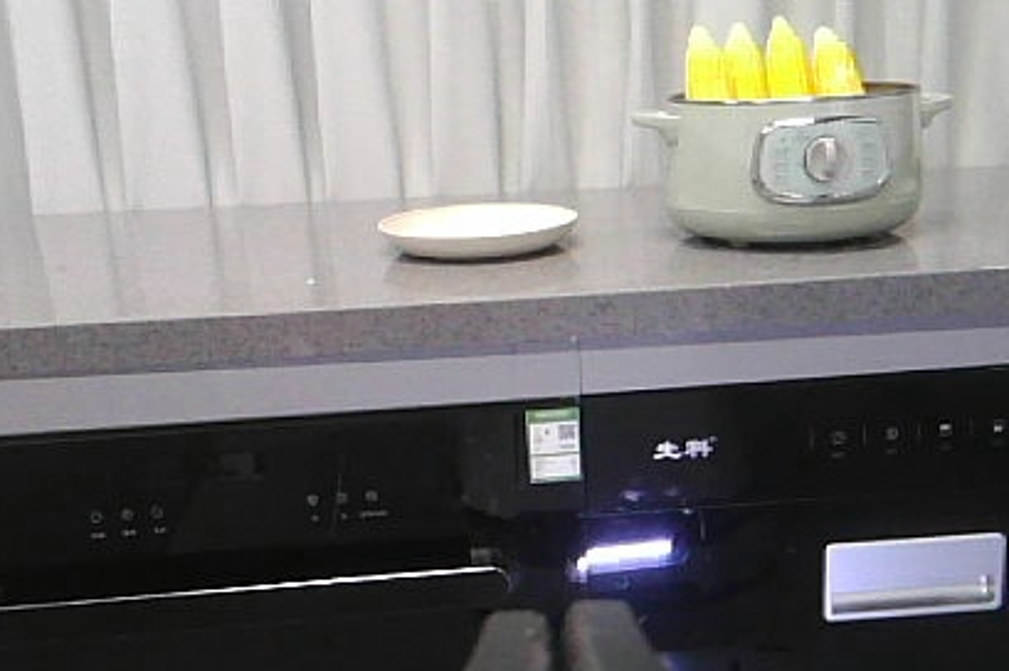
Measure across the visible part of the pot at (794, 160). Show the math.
Real span ≈ 12.2 cm
Endpoints: (791, 100), (800, 240)
Span in the image = √((800 − 791)² + (240 − 100)²) = 140 px
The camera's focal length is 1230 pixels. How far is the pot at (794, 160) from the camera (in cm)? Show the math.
Depth = focal length × real span ÷ span in the image = 1230 × 12.2 ÷ 140 = 107.2 cm
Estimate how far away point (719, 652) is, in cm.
110.5
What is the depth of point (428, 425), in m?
1.019
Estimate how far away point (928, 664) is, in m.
1.128
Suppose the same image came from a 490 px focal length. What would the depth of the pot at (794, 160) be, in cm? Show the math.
Depth = focal length × real span ÷ span in the image = 490 × 12.2 ÷ 140 = 42.7 cm
